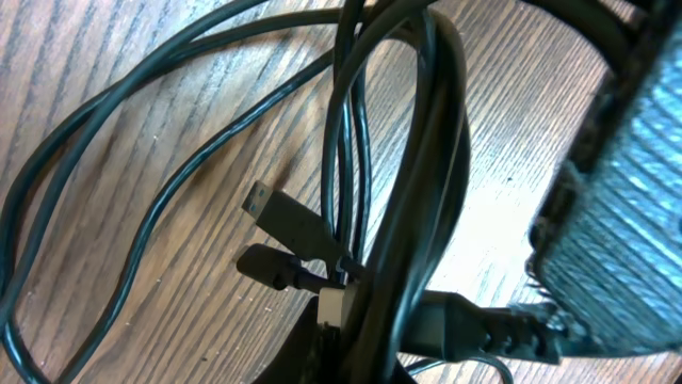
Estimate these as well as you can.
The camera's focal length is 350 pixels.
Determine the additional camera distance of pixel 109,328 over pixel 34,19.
With pixel 34,19 set to zero depth, pixel 109,328 sits at 2.9 cm.
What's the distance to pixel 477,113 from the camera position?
Along the camera's viewing axis, pixel 477,113 is 17.0 cm out.
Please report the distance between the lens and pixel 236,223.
Looking through the camera, pixel 236,223 is about 15.4 cm away.
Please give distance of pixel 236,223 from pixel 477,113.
distance from pixel 236,223 to pixel 477,113 is roughly 12.7 cm
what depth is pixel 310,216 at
In this image, the depth of pixel 310,216 is roughly 11.8 cm.
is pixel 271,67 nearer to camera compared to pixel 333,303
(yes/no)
No.
